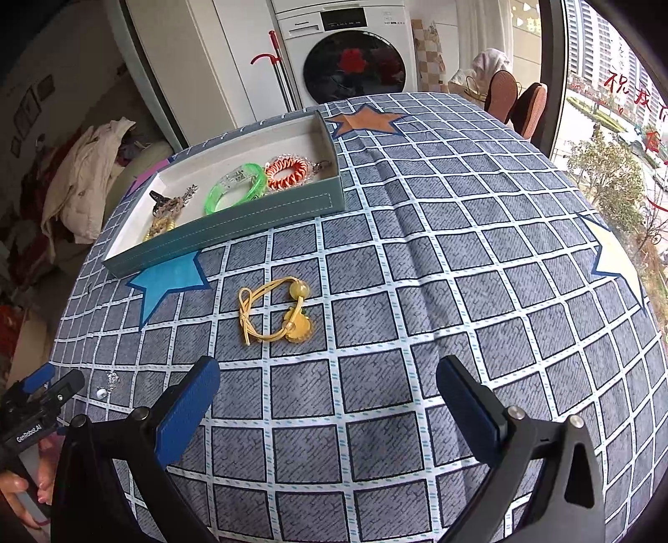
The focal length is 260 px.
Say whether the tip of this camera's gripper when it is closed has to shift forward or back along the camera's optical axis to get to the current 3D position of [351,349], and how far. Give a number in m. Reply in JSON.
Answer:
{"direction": "forward", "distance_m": 0.020}

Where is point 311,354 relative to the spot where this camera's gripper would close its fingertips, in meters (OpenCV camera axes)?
(-0.011, 0.005, 0.023)

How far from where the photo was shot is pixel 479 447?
0.203 ft

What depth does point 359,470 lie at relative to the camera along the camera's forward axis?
0.355 feet

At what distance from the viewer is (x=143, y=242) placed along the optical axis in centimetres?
20.9

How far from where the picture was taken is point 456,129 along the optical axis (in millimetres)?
289

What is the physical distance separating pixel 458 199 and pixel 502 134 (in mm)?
211

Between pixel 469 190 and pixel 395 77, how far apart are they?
3.897 ft

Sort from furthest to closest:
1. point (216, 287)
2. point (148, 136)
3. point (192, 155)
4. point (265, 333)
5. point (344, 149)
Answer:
point (148, 136) > point (192, 155) > point (344, 149) > point (216, 287) > point (265, 333)

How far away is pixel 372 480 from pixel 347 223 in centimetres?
18.5

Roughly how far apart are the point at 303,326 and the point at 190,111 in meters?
1.173

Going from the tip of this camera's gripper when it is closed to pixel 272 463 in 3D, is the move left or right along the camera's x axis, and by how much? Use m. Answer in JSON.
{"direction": "left", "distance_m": 0.033}

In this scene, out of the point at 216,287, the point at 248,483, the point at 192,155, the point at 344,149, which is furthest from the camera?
the point at 192,155

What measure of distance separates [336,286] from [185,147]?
123.8cm

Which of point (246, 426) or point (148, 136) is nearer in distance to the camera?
point (246, 426)

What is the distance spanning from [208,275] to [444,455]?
22.2 cm

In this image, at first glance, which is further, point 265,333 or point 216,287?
point 216,287

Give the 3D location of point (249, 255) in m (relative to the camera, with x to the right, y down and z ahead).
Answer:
(-0.066, -0.026, 0.213)

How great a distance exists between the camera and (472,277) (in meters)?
0.159

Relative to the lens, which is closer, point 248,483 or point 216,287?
point 248,483

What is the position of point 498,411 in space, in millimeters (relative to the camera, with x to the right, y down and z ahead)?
(55, 40, 62)

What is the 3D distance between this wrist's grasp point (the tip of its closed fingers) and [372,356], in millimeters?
31

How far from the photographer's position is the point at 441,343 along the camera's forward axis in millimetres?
139

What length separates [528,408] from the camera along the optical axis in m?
0.102

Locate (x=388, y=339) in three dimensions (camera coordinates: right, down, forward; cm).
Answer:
(3.7, 3.3, 15.0)

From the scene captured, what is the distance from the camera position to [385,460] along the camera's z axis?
4.28 inches

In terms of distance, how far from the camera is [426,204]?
20.4cm
